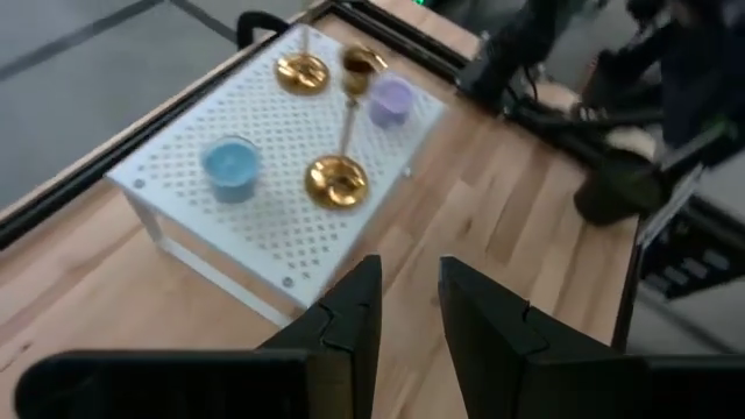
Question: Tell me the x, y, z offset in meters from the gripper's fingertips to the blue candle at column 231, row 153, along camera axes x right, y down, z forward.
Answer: (-0.144, -0.074, 0.241)

